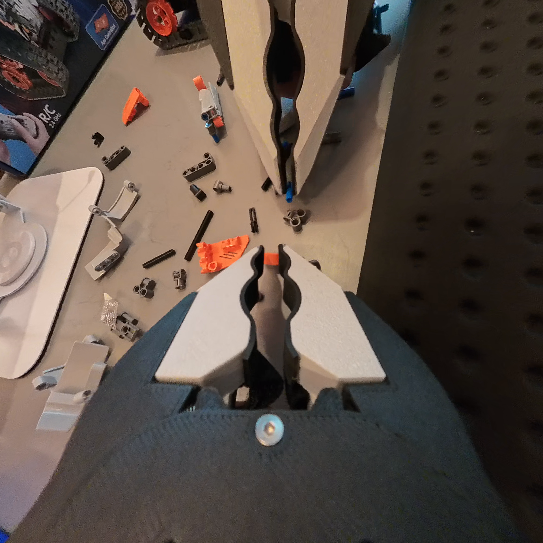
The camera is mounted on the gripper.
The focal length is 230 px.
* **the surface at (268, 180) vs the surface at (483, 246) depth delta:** 72 mm
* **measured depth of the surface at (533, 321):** 100 mm
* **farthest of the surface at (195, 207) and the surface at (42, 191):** the surface at (42, 191)
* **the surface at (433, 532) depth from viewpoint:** 37 mm
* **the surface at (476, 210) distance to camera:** 119 mm
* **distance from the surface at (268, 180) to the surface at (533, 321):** 173 mm
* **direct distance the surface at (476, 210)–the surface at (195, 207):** 197 mm
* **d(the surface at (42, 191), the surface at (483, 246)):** 429 mm
